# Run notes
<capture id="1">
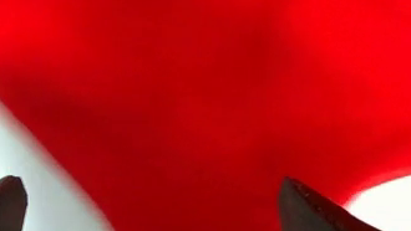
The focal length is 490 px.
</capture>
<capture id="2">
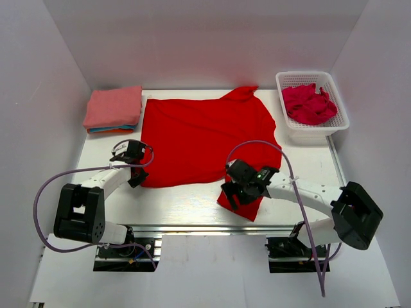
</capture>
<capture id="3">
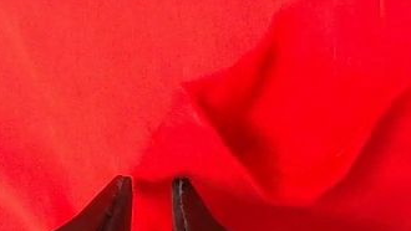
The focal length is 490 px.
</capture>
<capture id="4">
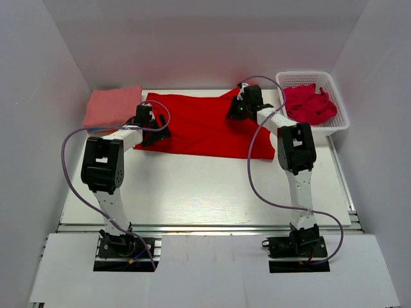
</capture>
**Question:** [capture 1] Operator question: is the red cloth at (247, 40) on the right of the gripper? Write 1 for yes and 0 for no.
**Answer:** 1

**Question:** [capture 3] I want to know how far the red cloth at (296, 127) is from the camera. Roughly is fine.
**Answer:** Relative to the camera, the red cloth at (296, 127) sits at a depth of 159 millimeters.

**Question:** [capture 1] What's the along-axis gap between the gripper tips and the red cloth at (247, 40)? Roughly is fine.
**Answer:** The red cloth at (247, 40) lies ahead of the gripper tips, along the gripper axis, by 36 millimeters.

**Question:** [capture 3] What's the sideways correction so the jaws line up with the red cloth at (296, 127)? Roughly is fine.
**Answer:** The left/right gap between the gripper fingers and the red cloth at (296, 127) measures 47 millimeters to the right.

